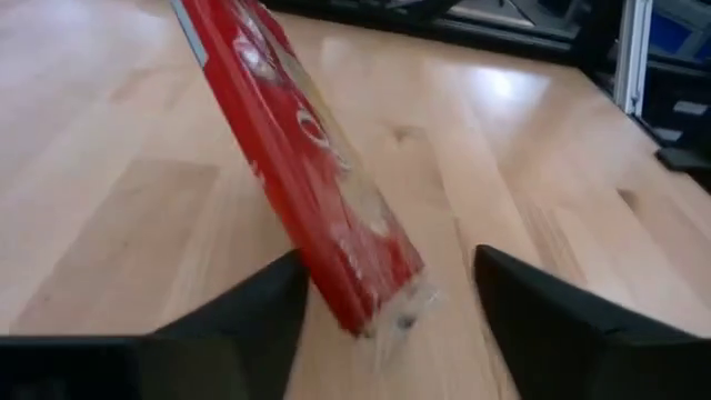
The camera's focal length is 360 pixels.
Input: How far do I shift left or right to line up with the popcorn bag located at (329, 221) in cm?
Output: left by 1.8
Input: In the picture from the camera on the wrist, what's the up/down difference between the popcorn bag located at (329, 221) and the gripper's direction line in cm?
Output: up by 1.6
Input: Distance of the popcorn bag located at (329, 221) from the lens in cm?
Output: 10.1
